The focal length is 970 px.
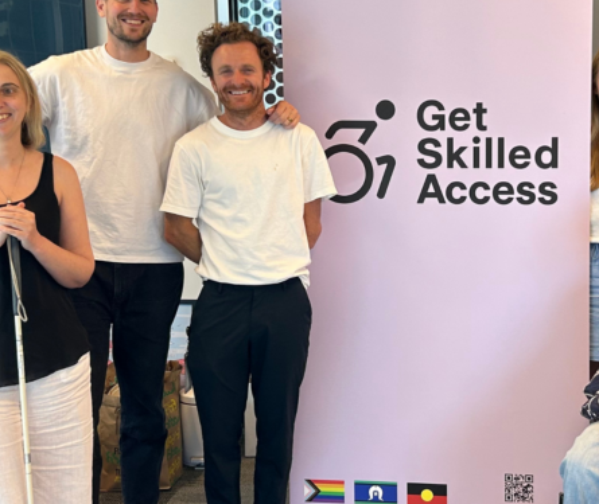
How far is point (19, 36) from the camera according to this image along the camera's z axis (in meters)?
4.46

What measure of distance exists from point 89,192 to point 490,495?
5.18 feet

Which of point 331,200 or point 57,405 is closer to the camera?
point 57,405

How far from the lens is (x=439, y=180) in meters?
3.03

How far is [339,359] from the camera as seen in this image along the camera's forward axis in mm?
3169

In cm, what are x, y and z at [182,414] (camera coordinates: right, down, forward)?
(-46, 66, 404)

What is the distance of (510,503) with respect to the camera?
311 centimetres

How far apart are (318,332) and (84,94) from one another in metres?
1.03

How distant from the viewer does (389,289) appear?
3.10 metres

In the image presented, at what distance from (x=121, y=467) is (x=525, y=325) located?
4.62ft

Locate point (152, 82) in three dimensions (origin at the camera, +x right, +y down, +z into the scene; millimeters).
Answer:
(-443, -522, 3044)

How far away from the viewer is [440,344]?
3080 millimetres

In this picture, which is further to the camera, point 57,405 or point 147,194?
point 147,194

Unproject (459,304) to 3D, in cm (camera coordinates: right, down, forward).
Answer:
(51, 17, 305)

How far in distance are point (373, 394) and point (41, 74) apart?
143cm

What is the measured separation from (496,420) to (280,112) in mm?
1187

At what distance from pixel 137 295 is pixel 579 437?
1.39 metres

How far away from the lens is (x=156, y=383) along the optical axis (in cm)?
320

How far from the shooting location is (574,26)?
286 centimetres

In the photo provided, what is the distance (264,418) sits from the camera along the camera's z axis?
3002mm
